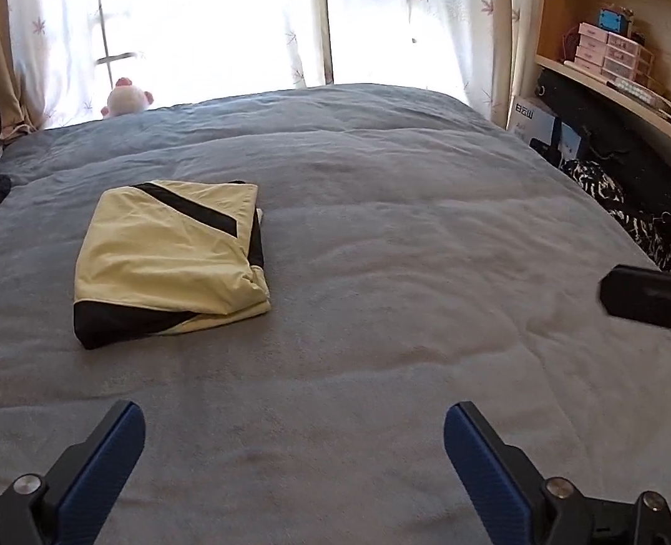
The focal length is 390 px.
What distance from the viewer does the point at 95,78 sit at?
1.078 meters

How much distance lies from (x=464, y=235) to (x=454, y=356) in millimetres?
282

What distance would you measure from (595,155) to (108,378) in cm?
145.0

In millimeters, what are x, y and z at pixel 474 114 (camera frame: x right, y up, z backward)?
(490, 548, -1194)

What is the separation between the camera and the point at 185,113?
106.4 centimetres

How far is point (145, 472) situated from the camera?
33.4 centimetres

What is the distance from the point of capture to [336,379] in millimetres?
455

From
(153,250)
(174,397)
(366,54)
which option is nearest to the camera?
(174,397)

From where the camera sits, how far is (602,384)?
458 millimetres

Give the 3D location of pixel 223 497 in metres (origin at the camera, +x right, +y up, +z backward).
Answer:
(-0.109, -0.228, -0.329)

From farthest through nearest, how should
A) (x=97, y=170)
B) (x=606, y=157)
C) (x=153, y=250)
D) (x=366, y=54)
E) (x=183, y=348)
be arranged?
(x=366, y=54) → (x=606, y=157) → (x=97, y=170) → (x=153, y=250) → (x=183, y=348)

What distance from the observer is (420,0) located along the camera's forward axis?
3.839 feet

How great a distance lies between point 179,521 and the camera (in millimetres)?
300

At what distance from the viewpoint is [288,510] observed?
32.6 cm

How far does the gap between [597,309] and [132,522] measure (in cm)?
76.3

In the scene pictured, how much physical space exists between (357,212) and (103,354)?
0.495 m

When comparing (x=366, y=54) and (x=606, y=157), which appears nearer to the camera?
(x=606, y=157)

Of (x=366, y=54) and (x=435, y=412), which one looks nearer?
(x=435, y=412)

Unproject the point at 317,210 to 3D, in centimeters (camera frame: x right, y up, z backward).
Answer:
(-3.2, 11.4, -70.2)

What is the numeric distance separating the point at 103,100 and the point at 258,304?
1.200 meters

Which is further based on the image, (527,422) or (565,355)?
(565,355)

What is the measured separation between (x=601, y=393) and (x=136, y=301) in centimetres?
68.4

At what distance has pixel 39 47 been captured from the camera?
847 millimetres
